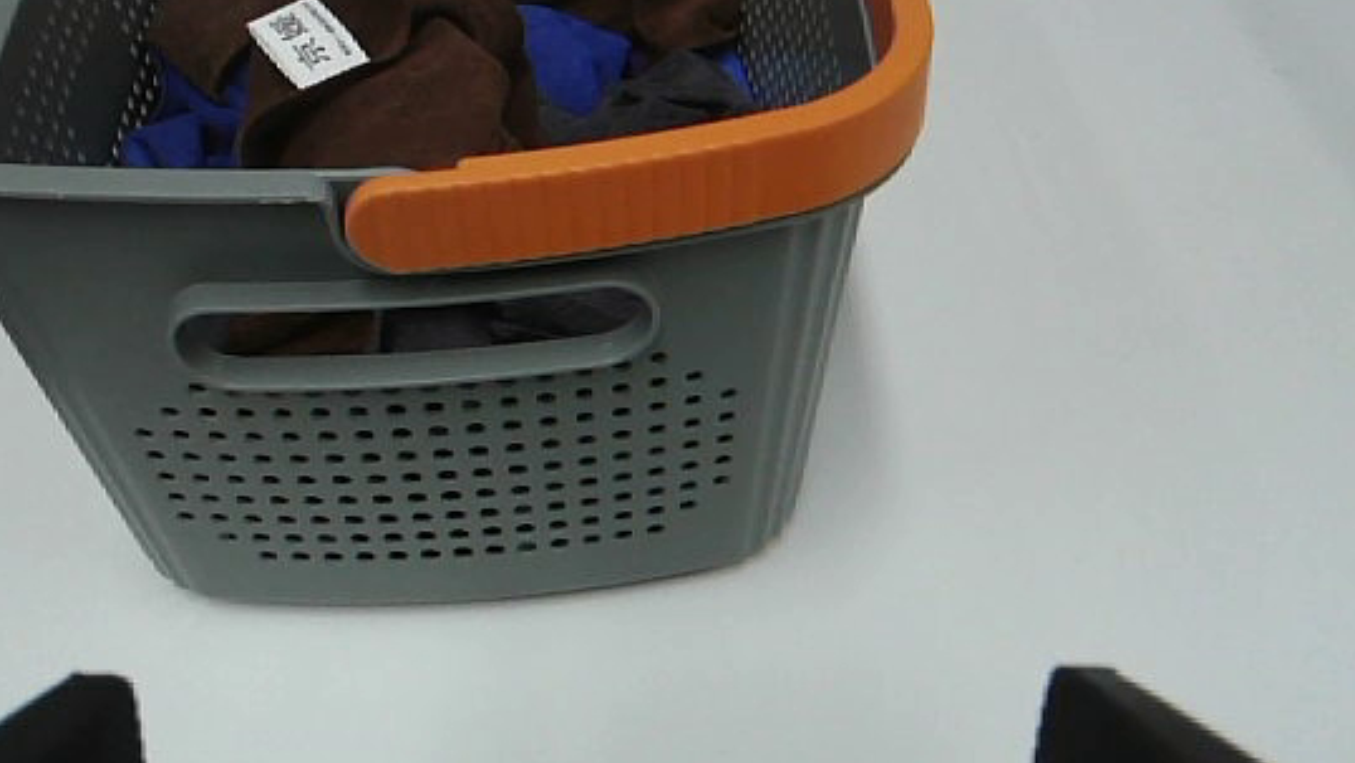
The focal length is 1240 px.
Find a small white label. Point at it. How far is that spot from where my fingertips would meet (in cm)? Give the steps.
Where the fingertips would meet: pixel (586, 760), depth ~ 12.1 cm
Small white label: pixel (308, 41), depth ~ 41.4 cm
Forward = object depth - fingertip depth = 41.4 - 12.1 = 29.3 cm
Right of the fingertips ~ -9.2 cm
Down from the fingertips ~ -16.2 cm
Total distance = sqrt(forward**2 + right**2 + down**2) = sqrt(29.3**2 + (-9.2)**2 + (-16.2)**2) = 34.7 cm
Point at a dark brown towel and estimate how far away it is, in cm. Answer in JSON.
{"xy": [419, 23], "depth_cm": 43.7}
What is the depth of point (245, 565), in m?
0.400
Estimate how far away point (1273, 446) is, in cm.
46.2
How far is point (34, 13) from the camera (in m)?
0.404
